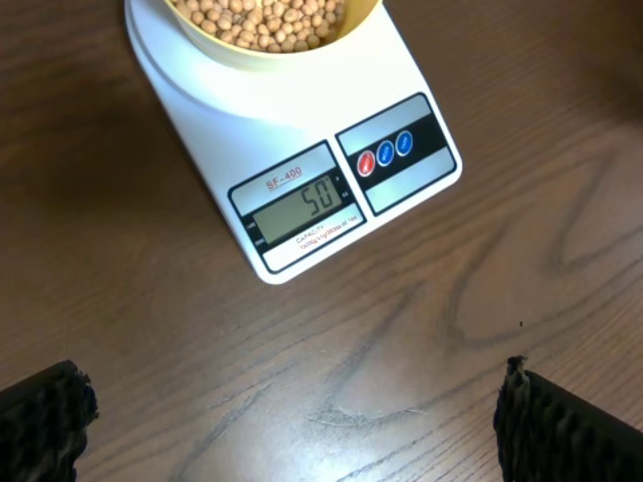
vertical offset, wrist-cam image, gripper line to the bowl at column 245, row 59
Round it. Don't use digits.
Six centimetres up

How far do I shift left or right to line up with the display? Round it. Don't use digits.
One centimetre right

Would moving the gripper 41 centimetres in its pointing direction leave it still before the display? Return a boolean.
False

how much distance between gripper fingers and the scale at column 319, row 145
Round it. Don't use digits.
Eighteen centimetres

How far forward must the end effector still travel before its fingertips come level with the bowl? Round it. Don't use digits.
Fifteen centimetres

